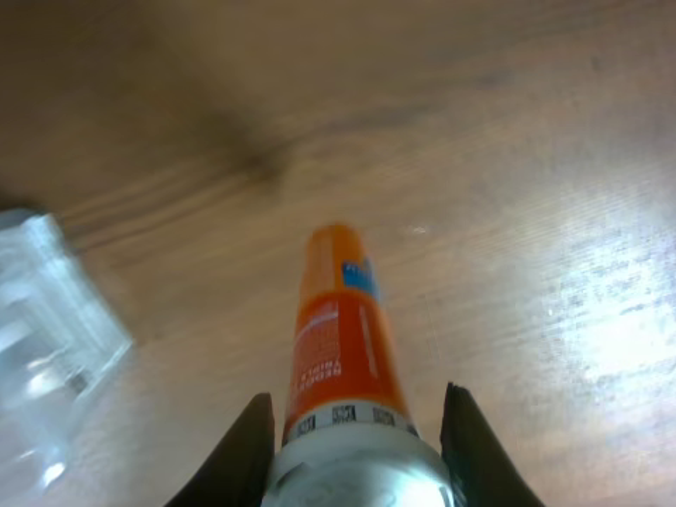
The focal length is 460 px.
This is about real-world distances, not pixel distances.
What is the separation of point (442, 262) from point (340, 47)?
12.9 centimetres

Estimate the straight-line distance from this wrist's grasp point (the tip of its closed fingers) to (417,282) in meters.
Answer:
0.18

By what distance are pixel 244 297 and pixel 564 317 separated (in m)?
0.19

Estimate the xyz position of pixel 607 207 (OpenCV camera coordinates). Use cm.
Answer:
(14.7, -2.5, 25.0)

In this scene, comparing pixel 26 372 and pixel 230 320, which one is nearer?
pixel 26 372

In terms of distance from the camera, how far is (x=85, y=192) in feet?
0.85

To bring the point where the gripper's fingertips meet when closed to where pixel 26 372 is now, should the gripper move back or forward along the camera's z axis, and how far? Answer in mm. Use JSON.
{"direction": "forward", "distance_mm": 104}

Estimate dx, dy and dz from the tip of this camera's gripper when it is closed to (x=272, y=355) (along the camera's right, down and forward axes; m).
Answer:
(-0.040, 0.030, 0.195)

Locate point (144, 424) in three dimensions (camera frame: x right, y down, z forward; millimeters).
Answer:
(-134, 118, 313)

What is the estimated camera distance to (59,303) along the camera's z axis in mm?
238

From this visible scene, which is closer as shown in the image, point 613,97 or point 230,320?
point 613,97

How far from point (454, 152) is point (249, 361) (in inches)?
6.96

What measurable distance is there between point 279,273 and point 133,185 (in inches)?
3.84

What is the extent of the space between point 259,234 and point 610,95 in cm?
19.9

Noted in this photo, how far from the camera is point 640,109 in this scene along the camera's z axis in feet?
0.76

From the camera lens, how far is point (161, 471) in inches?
12.84

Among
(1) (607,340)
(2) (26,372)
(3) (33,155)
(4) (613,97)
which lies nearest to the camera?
(2) (26,372)

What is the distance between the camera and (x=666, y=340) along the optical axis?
0.898 feet

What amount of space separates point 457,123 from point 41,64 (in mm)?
222

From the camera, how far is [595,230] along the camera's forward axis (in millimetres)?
254

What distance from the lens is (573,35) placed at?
22.3cm

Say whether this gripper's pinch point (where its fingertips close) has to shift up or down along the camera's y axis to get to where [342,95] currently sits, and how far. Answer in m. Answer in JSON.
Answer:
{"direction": "up", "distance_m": 0.117}

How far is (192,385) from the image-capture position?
300mm

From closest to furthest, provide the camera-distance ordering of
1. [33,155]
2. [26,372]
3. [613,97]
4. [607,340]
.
1. [26,372]
2. [613,97]
3. [33,155]
4. [607,340]

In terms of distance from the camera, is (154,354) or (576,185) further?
(154,354)

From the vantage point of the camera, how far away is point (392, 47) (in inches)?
9.01

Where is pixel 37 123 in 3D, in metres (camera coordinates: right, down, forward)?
(-0.167, -0.072, 0.249)
